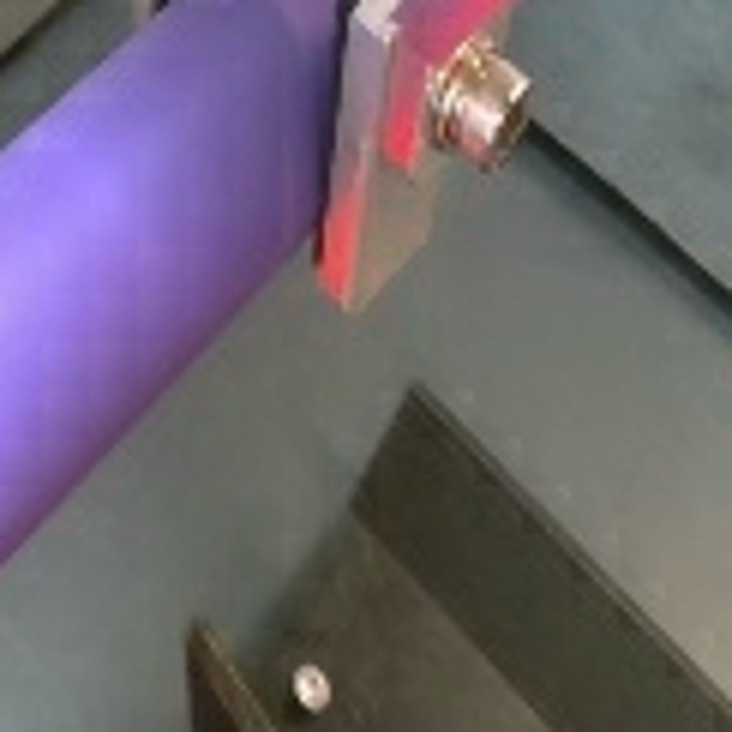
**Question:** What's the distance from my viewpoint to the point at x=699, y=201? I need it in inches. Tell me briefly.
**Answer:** The point at x=699, y=201 sits about 15 inches away.

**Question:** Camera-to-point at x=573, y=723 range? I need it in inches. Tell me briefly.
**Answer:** Maybe 12 inches.

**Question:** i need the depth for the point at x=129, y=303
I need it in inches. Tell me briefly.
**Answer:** Around 5 inches.

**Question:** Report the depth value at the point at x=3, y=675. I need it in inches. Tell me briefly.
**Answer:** 11 inches or so.

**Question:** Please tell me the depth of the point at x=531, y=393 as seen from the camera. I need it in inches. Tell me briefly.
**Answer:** About 14 inches.

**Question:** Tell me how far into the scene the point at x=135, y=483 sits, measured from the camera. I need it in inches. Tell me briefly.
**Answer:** Around 13 inches.

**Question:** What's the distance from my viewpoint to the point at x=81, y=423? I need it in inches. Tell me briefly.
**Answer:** That's 5 inches.

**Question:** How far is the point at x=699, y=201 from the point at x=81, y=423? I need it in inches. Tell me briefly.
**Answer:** They're about 12 inches apart.

